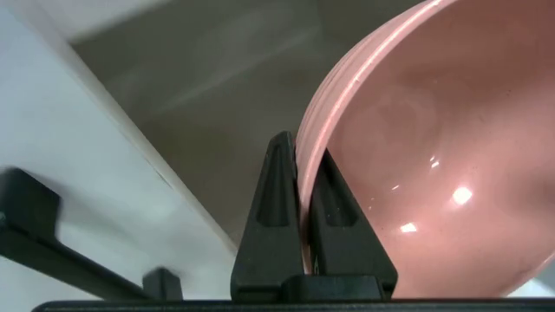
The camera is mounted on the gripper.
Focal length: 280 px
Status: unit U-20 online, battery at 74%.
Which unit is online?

The unit online is U-20.

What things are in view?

A pink bowl, black gripper fingers, a white surface and a grey area.

Please tell me the depth of the surface at (495, 26) as seen from the camera.

I'd estimate 116 mm.

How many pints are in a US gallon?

There are 8 pints in a US gallon.

What's the extra depth of the surface at (213, 169) beyond the pink bowl at (434, 156)?

I'd say 290 mm.

Compute the depth of the surface at (395, 180) in camera coordinates.

165 mm from the camera.

Please determine how far apart the surface at (342, 141) and the pink bowl at (434, 156) are.

It's about 62 mm.

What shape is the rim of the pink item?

The rim is curved and looks rounded.

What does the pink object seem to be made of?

It seems to be made of a glossy material, such as plastic or glazed ceramic.

